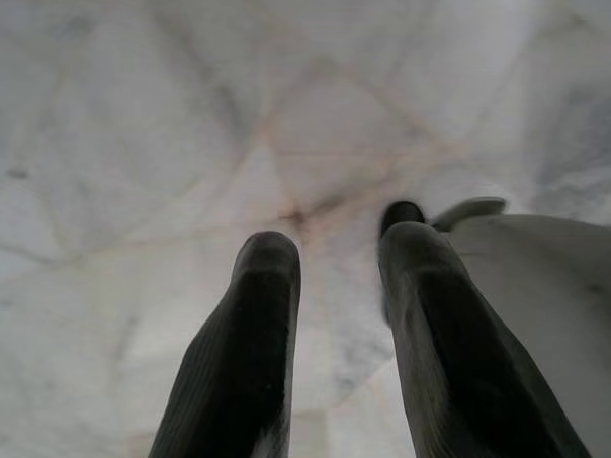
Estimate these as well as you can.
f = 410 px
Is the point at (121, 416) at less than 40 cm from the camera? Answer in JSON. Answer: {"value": false}
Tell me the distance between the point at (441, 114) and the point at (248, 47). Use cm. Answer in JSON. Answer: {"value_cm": 31}
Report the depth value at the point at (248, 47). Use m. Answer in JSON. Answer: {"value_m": 0.62}
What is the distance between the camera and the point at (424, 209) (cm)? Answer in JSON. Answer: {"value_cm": 62}
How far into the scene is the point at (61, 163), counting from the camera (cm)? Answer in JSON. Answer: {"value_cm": 66}
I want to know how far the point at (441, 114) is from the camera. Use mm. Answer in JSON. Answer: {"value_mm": 606}
